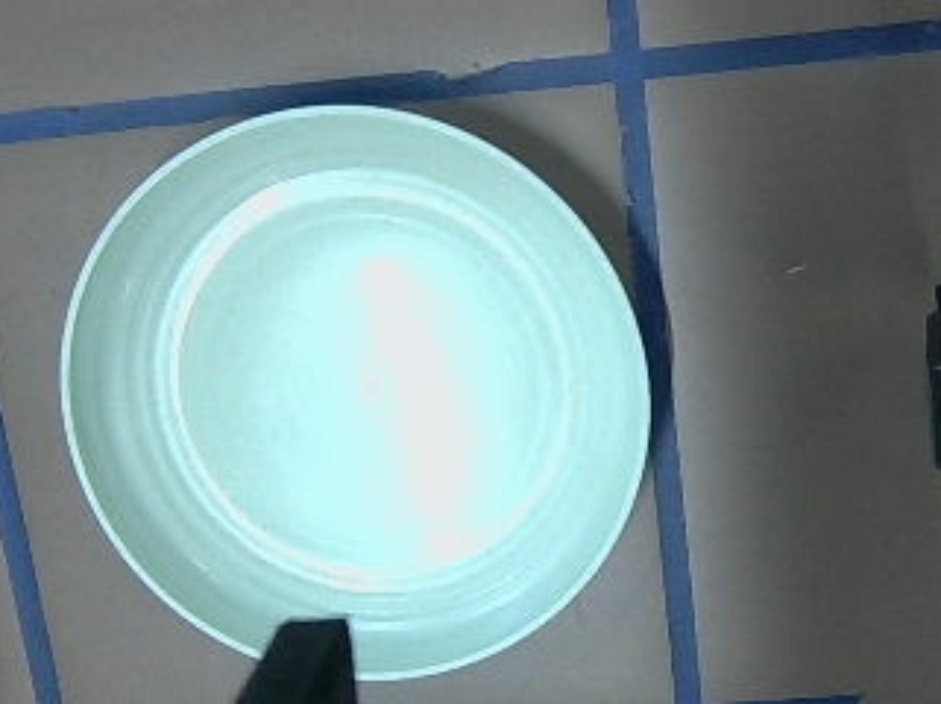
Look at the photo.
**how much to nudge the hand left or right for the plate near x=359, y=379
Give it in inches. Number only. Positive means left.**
4.8

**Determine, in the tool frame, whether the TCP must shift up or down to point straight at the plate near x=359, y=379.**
down

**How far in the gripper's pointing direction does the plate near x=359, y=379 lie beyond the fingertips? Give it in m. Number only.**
0.304

